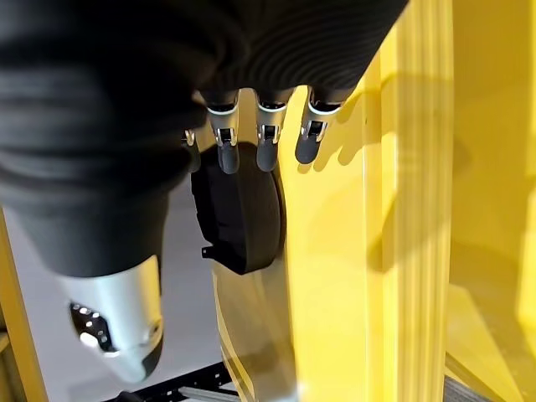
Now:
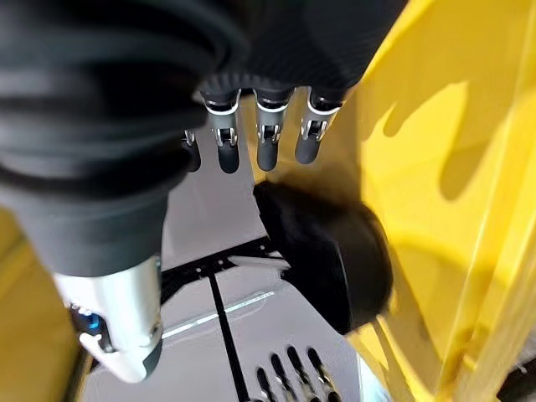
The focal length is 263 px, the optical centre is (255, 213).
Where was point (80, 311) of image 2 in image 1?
on the gripper
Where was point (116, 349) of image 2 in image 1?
on the gripper
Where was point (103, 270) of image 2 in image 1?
on the gripper
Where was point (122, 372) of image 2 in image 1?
on the gripper
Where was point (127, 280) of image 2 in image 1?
on the gripper
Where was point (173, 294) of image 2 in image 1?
out of view
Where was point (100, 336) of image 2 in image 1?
on the gripper
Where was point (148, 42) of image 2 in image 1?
on the gripper
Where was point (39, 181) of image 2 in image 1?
on the gripper
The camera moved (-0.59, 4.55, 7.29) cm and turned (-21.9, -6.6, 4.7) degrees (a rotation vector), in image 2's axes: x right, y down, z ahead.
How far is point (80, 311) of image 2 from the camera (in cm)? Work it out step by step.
In image 1: it moves with the camera, so can't triangulate
Estimated depth ≈ 6.9 cm
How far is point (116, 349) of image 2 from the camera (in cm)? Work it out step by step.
In image 1: it moves with the camera, so can't triangulate
Estimated depth ≈ 7.8 cm
